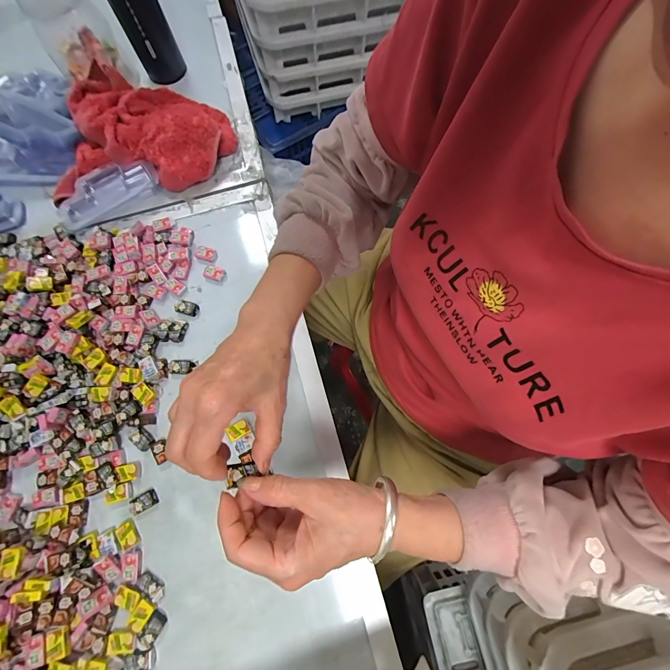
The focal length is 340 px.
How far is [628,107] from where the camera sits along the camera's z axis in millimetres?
137

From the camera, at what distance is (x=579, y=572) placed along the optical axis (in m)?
0.233

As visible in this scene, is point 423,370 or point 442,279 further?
point 423,370

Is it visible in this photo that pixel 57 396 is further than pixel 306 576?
Yes

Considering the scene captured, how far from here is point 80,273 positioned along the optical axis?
1.457ft

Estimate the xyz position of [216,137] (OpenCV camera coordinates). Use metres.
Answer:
(-0.164, -0.273, 0.471)

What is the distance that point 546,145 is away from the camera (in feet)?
0.560

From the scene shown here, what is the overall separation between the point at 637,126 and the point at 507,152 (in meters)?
0.060

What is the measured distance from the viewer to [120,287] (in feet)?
1.446

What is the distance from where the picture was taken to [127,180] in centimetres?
48.8

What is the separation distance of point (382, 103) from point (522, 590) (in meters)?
0.369

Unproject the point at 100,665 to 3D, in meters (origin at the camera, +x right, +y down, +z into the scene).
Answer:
(-0.229, 0.322, 0.333)

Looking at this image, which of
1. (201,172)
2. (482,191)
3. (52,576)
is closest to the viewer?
(482,191)

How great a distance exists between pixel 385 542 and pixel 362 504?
30 millimetres

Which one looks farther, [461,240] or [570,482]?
[570,482]

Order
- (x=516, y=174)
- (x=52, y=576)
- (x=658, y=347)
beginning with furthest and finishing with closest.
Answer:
(x=52, y=576) → (x=516, y=174) → (x=658, y=347)

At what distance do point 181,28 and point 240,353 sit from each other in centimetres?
59.6

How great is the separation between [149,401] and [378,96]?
15.34 inches

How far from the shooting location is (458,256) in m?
0.244

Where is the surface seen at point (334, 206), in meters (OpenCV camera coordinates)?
(-0.001, -0.114, 0.304)

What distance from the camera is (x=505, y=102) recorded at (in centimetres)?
17.7

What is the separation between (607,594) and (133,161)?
0.682 m

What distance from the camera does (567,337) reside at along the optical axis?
7.69 inches
